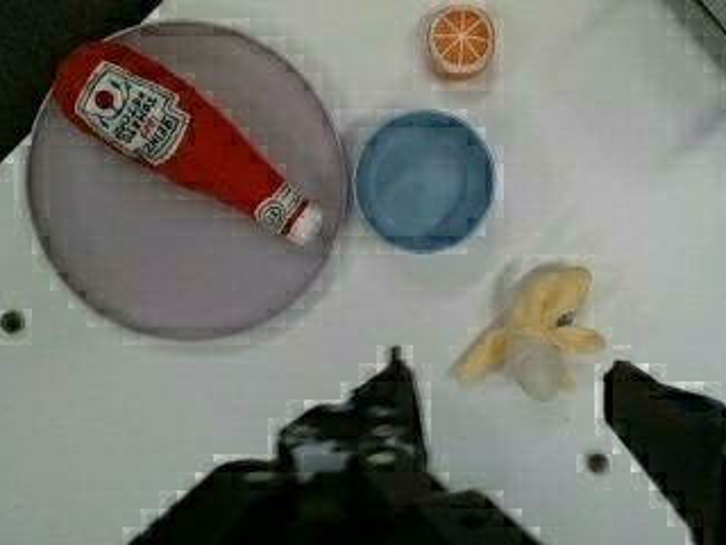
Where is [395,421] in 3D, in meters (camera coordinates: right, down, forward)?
(0.006, 0.027, 0.127)

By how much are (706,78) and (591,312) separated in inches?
8.17

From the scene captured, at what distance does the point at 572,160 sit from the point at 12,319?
467mm

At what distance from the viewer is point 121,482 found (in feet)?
1.871

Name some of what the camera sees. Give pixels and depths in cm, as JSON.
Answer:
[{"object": "banana", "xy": [536, 332], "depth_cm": 54.8}, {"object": "table", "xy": [169, 432], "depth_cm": 56.9}, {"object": "blue bowl", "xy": [425, 178], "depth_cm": 54.9}]

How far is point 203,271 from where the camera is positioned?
562 millimetres

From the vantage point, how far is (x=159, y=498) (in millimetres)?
570

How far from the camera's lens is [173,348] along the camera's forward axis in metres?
0.568

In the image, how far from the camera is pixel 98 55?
50.7 cm

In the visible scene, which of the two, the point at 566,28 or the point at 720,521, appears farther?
the point at 566,28

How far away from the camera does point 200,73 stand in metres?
0.552

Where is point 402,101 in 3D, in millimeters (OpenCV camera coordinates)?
(32, -137, 555)

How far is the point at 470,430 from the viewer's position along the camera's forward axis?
54.9 centimetres

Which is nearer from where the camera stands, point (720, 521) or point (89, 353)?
point (720, 521)

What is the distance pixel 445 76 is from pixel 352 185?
0.115 meters

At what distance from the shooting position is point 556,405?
0.547 m

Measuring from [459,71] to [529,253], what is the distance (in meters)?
0.152

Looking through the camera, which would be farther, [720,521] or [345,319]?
[345,319]
